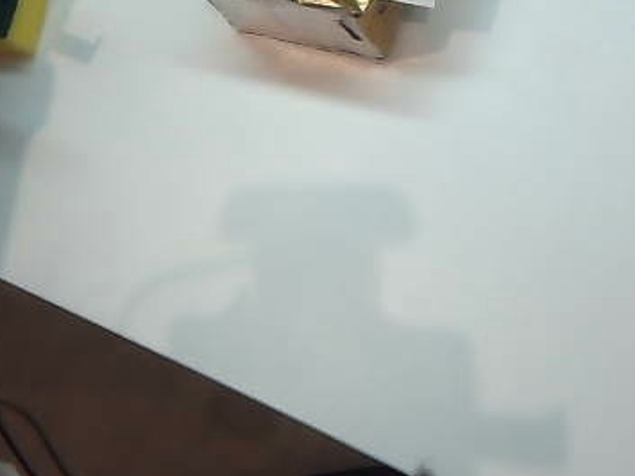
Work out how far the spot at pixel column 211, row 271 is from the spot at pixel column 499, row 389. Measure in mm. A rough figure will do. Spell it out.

one hundred fifty-seven millimetres

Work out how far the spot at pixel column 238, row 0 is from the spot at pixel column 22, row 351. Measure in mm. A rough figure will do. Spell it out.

one thousand three hundred twenty-four millimetres

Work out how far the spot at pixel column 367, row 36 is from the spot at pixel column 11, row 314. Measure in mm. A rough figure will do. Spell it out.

one thousand three hundred ninety-eight millimetres

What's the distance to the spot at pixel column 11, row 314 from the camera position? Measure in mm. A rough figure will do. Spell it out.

one thousand six hundred four millimetres

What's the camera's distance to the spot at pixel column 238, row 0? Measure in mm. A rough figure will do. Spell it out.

three hundred ninety-nine millimetres

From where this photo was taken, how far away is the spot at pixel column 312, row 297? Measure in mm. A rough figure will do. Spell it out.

three hundred ninety-two millimetres

